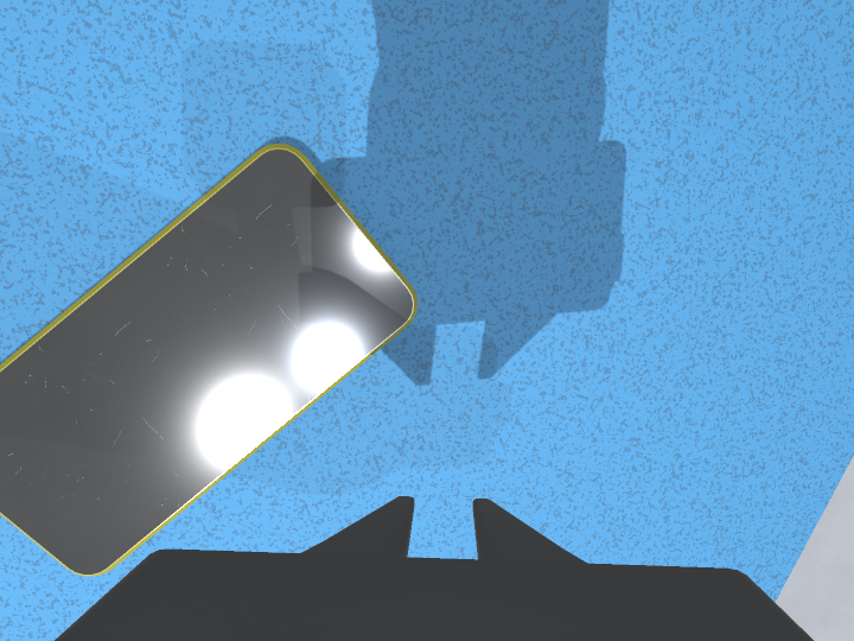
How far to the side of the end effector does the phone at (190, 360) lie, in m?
0.087 m to the left or so.
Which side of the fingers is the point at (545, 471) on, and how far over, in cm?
Estimate: 4.1 cm to the right.
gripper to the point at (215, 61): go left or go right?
Left.
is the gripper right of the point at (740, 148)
no
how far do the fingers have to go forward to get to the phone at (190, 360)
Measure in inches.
The phone at (190, 360): 1.0 in.
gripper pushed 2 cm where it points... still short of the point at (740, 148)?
yes
